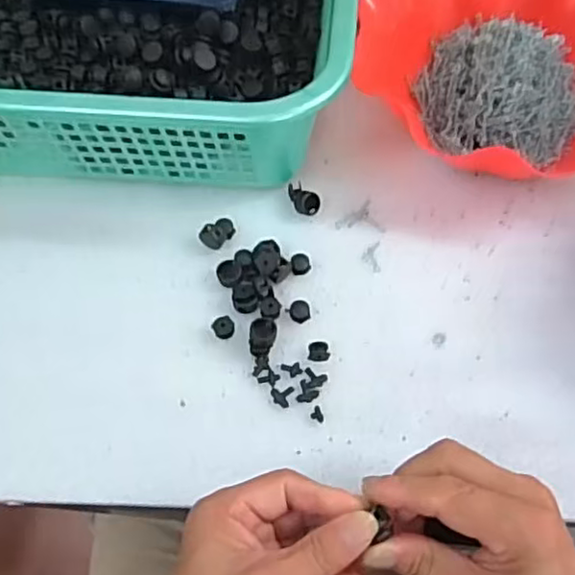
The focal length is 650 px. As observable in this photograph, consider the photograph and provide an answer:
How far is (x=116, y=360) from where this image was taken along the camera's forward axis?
1.397ft

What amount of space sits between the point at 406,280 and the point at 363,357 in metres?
0.07

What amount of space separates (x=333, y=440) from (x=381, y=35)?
0.32 meters

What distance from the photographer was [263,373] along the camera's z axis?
1.353 feet

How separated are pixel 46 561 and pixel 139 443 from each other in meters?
0.83

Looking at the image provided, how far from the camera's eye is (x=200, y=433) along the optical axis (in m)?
0.40

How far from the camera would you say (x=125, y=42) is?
0.53 metres

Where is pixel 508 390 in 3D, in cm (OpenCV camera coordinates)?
(14.0, 6.5, 40.1)

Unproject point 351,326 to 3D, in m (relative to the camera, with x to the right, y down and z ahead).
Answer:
(0.042, 0.026, 0.427)

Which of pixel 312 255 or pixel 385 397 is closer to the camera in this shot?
pixel 385 397

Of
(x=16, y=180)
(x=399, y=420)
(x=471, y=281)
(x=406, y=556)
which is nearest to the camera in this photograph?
(x=406, y=556)

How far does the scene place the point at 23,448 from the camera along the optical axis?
0.40 meters

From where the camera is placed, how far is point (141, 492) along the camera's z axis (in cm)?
38.5

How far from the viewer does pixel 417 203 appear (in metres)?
0.47

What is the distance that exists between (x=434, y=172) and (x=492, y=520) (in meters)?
0.28

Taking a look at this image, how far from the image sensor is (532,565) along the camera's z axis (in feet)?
0.90

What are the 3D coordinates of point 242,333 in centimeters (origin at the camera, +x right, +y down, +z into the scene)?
(-2.9, 3.0, 42.6)

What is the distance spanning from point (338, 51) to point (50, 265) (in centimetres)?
23.7

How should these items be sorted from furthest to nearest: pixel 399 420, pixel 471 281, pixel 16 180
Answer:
pixel 16 180 → pixel 471 281 → pixel 399 420

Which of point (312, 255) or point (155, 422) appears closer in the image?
point (155, 422)

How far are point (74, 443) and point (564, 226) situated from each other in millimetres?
362

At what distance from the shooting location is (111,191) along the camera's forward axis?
49.6 centimetres

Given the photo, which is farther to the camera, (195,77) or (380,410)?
(195,77)
